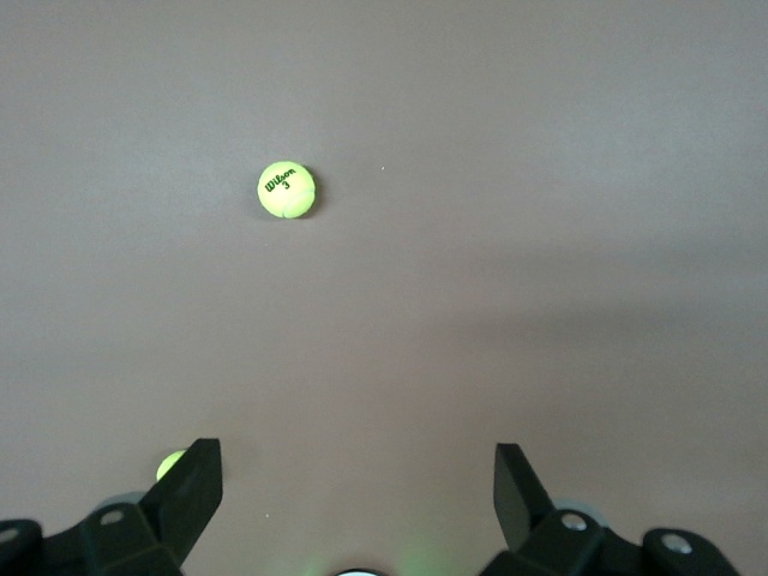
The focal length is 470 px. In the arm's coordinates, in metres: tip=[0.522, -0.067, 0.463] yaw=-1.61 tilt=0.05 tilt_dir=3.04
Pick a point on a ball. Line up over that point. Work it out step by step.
Ball: pixel (286, 185)
Going straight down, the gripper lands at: (381, 289)
Offset right in the picture ≈ -0.108 m
Offset up in the picture ≈ 0.135 m
Picture right, in the arm's axes = (cos(yaw), sin(yaw)) = (cos(-1.61), sin(-1.61)) = (-0.039, -0.999)
Picture up, in the arm's axes = (-sin(yaw), cos(yaw)) = (0.999, -0.039)
Move = offset right * picture right + offset up * picture up = -0.108 * (-0.039, -0.999) + 0.135 * (0.999, -0.039) = (0.139, 0.103) m
New position = tip + move = (0.522, -0.067) + (0.139, 0.103) = (0.661, 0.036) m
Length of the move = sqrt(0.139^2 + 0.103^2) = 0.173 m
Already lined up (within 0.02 m)? 0.173 >= 0.02, so no
